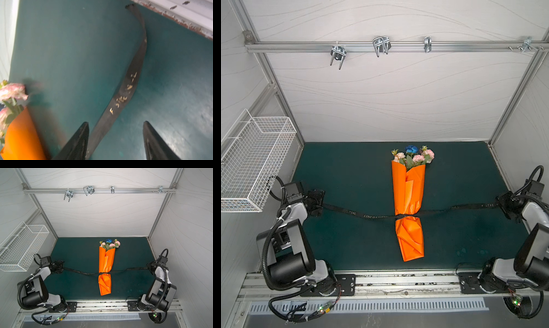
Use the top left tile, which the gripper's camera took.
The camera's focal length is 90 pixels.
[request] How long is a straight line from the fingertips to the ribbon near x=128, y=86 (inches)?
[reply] The gap is 3in.
